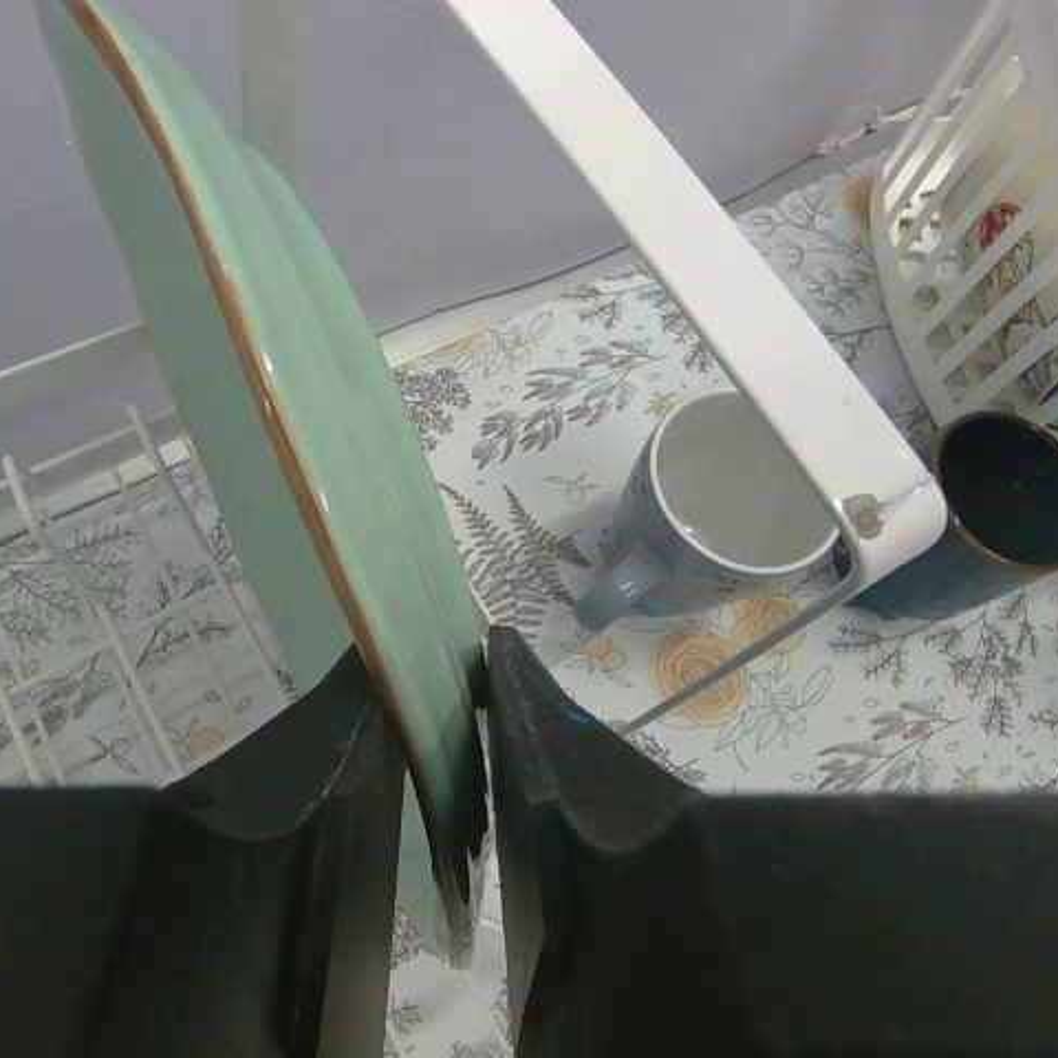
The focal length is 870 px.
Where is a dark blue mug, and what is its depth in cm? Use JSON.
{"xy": [1017, 490], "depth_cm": 33.0}
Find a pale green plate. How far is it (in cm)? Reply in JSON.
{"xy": [278, 375], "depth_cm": 10.3}
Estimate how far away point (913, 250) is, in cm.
40.1
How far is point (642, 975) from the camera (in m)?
0.04
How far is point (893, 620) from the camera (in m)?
0.37
